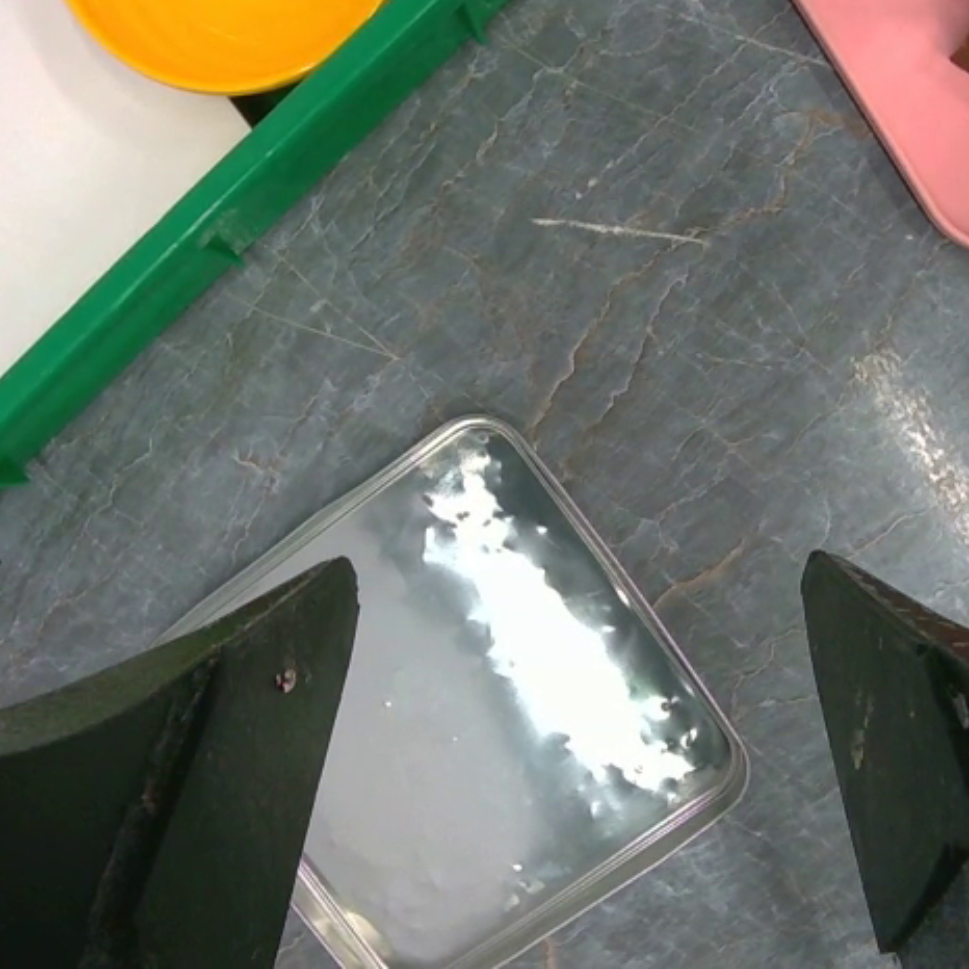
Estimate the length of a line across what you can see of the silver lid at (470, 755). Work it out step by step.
Actual size ≈ 19.3 cm
Edge pixels: (306, 523), (581, 911)
Size in the image = √((581 − 306)² + (911 − 523)²) = 476 px
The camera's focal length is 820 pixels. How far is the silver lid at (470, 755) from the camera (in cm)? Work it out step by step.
Depth = focal length × actual size / size in the image = 820 × 19.3 / 476 = 33.2 cm
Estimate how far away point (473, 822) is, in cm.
32.8
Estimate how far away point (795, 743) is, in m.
0.321
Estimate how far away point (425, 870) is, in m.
0.331
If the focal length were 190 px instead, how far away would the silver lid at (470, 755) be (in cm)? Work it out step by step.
Depth = focal length × actual size / size in the image = 190 × 19.3 / 476 = 7.7 cm
